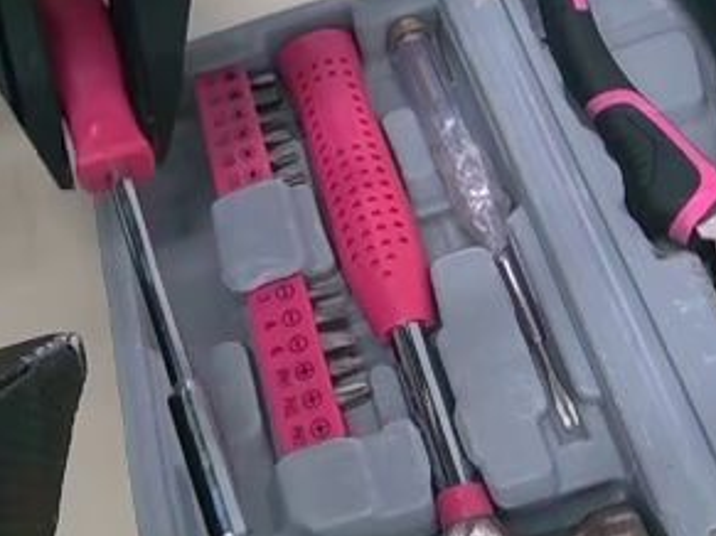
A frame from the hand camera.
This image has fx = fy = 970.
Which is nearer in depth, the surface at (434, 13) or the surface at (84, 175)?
surface at (84, 175)
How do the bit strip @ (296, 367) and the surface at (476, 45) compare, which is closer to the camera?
bit strip @ (296, 367)
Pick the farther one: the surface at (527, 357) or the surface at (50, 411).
surface at (527, 357)
